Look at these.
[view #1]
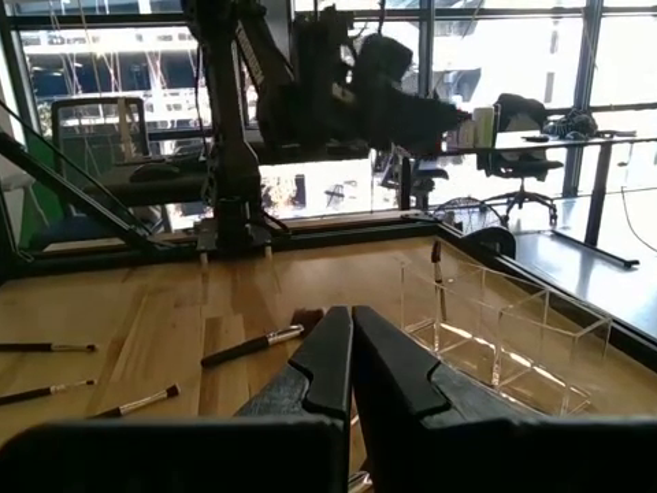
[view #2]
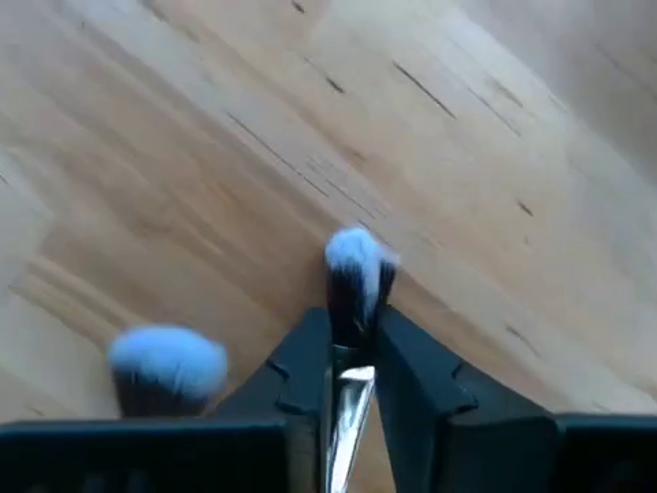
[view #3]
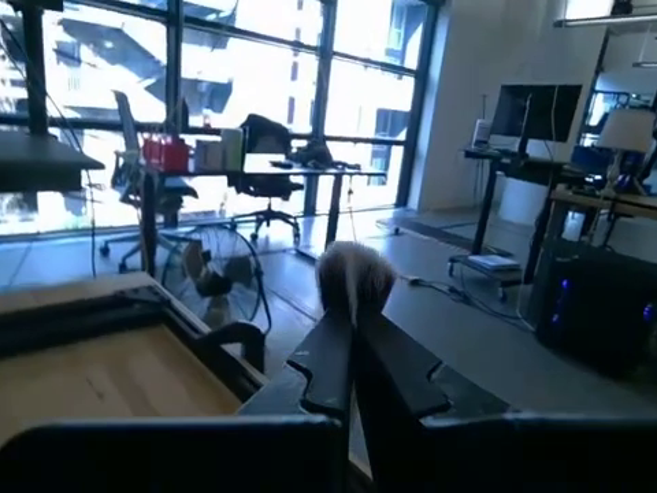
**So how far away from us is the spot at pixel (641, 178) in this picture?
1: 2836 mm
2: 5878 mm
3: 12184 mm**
1: 2836 mm

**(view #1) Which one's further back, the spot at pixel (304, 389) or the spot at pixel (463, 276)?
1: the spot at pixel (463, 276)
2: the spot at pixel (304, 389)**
1: the spot at pixel (463, 276)

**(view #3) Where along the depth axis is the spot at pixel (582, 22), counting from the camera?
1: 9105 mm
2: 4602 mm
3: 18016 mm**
2: 4602 mm

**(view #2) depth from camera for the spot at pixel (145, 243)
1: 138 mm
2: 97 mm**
2: 97 mm

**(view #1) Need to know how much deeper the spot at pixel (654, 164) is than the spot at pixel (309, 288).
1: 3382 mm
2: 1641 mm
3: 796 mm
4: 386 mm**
1: 3382 mm

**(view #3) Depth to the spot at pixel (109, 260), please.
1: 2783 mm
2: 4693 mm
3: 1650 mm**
1: 2783 mm

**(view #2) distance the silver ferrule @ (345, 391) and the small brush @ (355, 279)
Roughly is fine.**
25 mm.

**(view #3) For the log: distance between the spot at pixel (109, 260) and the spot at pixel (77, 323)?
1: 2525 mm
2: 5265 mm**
1: 2525 mm

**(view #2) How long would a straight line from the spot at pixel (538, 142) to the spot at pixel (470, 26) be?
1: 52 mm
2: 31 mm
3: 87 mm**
2: 31 mm

